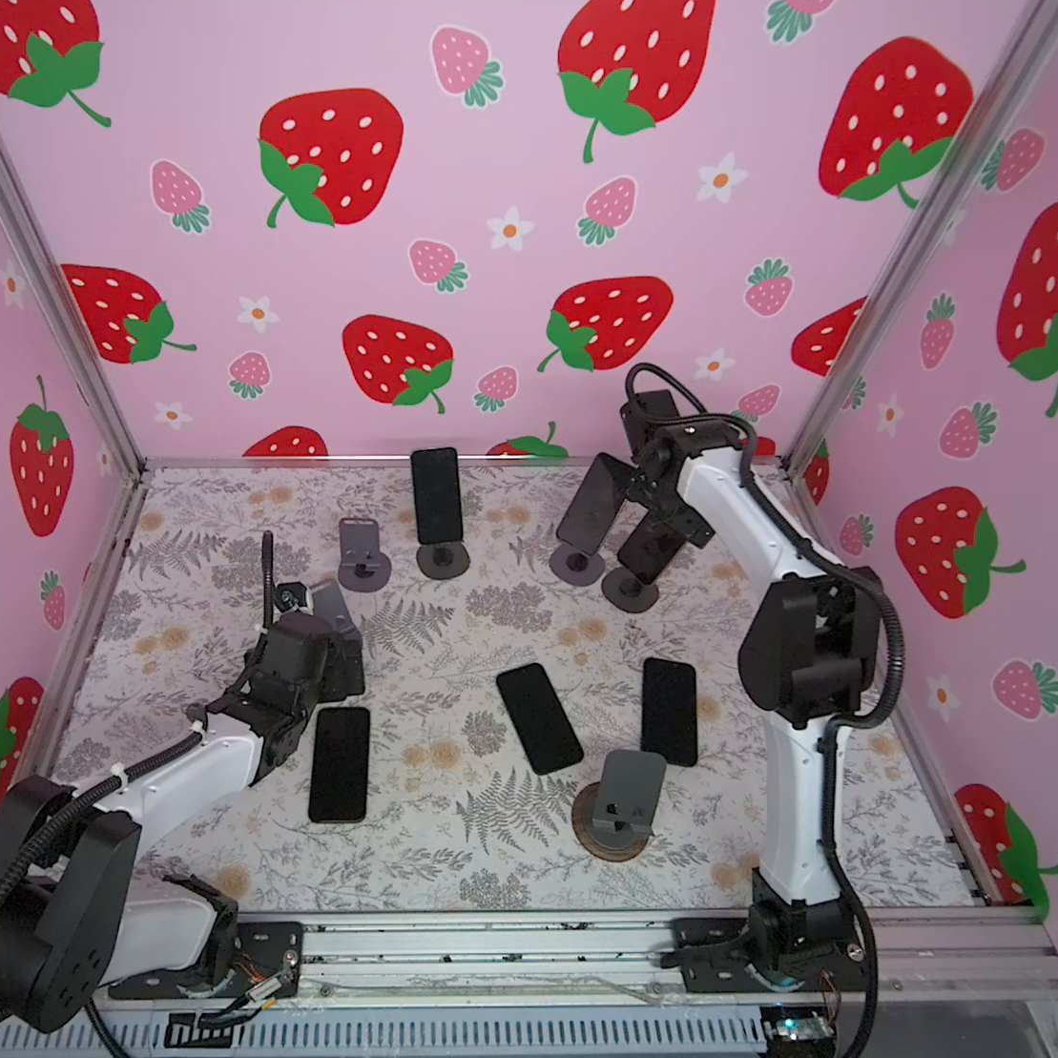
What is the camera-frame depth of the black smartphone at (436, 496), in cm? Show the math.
Edge pixels: (434, 448), (438, 545)
True size ≈ 14.5 cm
Size in the image = √((438 - 434)² + (545 - 448)²) = 97 px
Focal length ≈ 700 px
Distance from the camera = focal length · true size / size in the image = 700 · 14.5 / 97 = 104.6 cm
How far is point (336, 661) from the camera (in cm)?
82.0
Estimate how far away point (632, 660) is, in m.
0.990
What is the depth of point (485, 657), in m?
0.990
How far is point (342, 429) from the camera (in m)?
1.224
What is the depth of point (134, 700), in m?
0.952
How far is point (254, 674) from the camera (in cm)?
70.5
